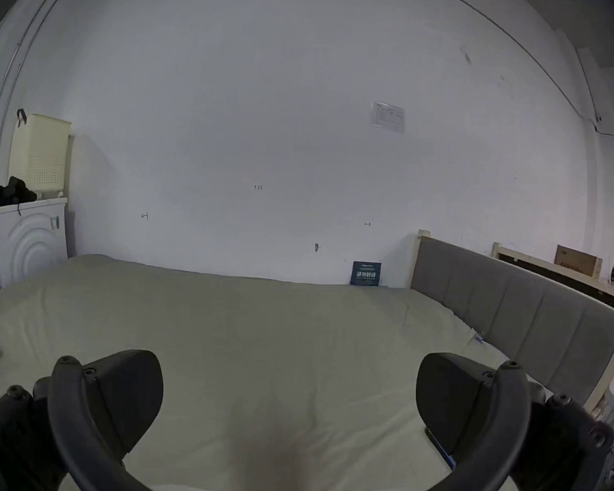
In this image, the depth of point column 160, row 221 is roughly 1076 mm.
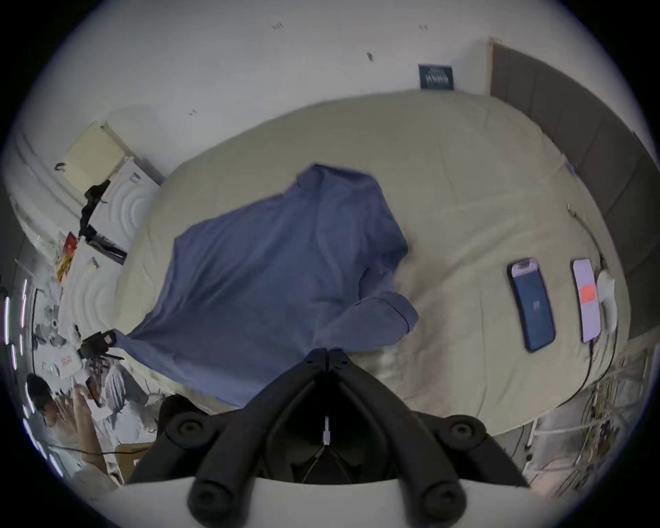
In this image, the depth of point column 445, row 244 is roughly 284 mm.
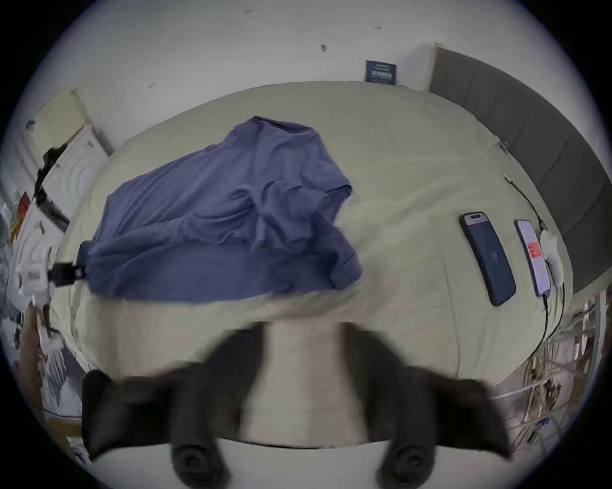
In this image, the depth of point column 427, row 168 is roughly 259 mm.
